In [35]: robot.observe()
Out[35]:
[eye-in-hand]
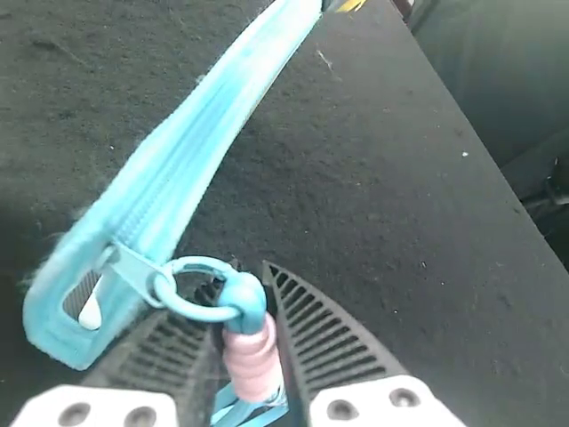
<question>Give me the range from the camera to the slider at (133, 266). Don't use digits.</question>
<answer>eleven centimetres</answer>
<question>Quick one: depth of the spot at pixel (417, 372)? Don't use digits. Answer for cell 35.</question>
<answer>twenty-six centimetres</answer>
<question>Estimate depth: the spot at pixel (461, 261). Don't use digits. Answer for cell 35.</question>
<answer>thirty-three centimetres</answer>
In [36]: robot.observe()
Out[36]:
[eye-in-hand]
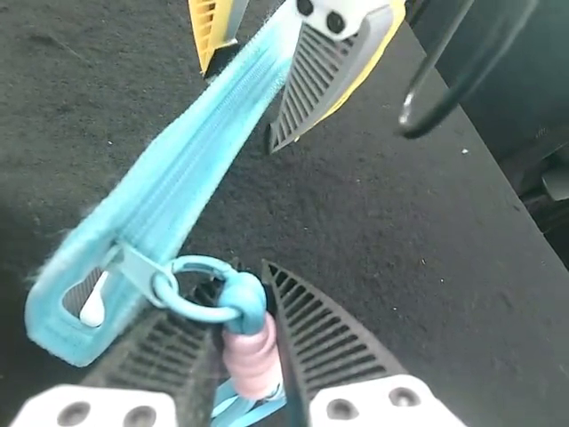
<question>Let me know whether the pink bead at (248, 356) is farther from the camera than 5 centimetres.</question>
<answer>yep</answer>
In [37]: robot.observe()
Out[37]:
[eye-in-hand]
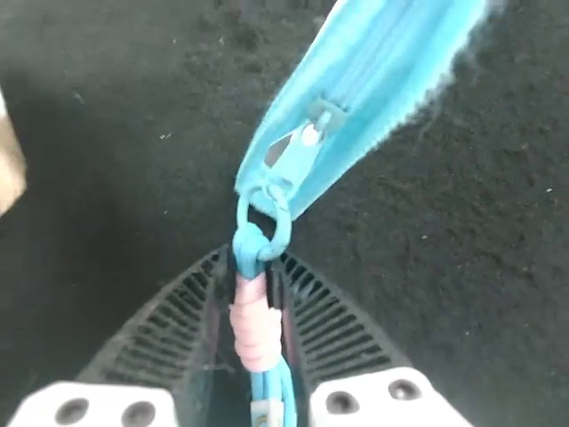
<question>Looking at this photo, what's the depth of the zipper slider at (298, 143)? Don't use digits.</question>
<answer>thirteen centimetres</answer>
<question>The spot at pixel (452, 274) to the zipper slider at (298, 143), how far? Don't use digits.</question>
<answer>eleven centimetres</answer>
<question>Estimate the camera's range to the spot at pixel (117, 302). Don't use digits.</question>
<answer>fifteen centimetres</answer>
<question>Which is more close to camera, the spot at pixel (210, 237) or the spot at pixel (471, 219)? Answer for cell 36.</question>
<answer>the spot at pixel (210, 237)</answer>
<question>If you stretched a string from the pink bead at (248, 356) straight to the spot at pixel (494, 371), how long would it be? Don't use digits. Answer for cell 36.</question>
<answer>twenty-five centimetres</answer>
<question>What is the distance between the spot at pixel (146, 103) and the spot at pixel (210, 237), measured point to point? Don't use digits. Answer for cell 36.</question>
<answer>ten centimetres</answer>
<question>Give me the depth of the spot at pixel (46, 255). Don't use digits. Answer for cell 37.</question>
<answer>fifteen centimetres</answer>
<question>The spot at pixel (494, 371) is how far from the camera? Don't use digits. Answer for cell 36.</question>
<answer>twenty-nine centimetres</answer>
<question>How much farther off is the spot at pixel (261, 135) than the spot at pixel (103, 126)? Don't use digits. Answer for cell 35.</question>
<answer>six centimetres</answer>
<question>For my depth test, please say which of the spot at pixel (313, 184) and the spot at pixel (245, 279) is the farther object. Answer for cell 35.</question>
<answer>the spot at pixel (313, 184)</answer>
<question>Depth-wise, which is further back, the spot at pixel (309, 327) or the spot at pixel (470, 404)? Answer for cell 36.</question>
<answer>the spot at pixel (470, 404)</answer>
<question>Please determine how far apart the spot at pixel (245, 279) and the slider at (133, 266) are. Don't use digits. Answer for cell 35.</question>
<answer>three centimetres</answer>
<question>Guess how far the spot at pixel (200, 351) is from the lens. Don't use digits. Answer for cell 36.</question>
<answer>nine centimetres</answer>
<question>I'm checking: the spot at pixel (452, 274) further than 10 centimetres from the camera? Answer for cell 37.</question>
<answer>yep</answer>
